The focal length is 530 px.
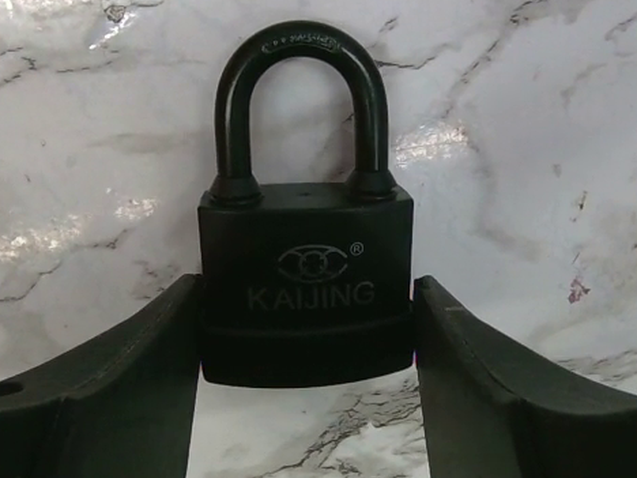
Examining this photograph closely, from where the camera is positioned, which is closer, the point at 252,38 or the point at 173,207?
the point at 252,38

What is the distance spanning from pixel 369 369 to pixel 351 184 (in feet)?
0.16

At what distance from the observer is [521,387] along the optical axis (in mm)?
73

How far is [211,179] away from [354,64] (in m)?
0.05

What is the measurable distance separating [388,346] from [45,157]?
10.1cm

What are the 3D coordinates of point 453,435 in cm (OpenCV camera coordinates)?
(2.4, 3.5, 9.5)

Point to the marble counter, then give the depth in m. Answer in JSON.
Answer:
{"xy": [603, 91], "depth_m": 0.143}

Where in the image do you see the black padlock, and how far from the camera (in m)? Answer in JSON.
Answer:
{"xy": [305, 296], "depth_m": 0.131}

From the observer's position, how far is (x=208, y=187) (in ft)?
0.48

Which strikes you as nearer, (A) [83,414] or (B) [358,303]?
(A) [83,414]

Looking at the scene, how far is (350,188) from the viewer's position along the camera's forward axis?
0.440ft

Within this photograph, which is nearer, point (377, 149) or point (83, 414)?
point (83, 414)

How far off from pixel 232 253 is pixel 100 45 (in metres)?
0.06

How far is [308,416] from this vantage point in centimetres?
18.0

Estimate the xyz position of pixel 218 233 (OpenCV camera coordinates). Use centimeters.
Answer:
(-2.4, -0.1, 12.7)

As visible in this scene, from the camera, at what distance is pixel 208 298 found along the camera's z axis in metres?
0.13

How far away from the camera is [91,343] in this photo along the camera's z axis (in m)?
0.10

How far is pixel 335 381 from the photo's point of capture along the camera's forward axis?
0.452 feet

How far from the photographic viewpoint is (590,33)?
0.14 meters
